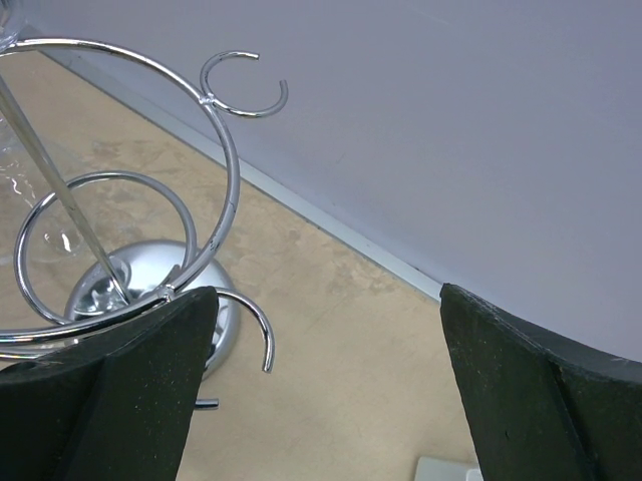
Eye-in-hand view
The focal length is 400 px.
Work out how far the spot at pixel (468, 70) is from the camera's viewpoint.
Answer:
28.3 centimeters.
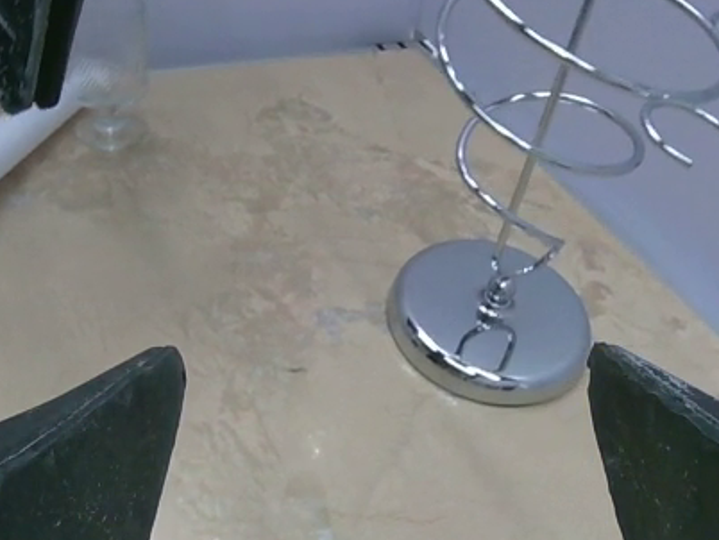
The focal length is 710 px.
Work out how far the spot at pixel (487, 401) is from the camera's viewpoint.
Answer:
45.5 centimeters.
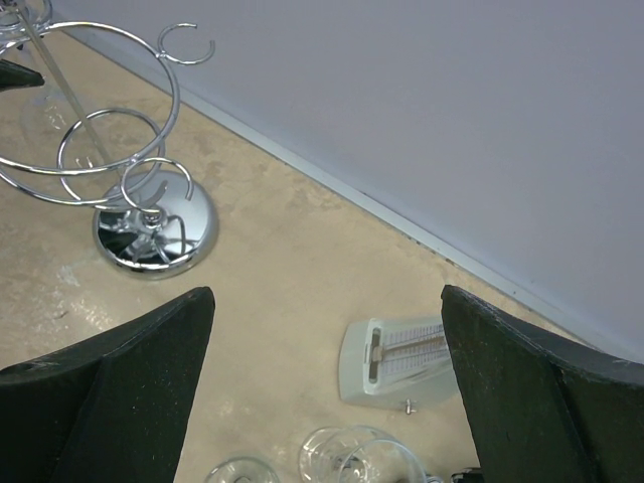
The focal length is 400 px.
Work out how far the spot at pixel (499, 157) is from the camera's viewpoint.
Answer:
43.0 centimeters.
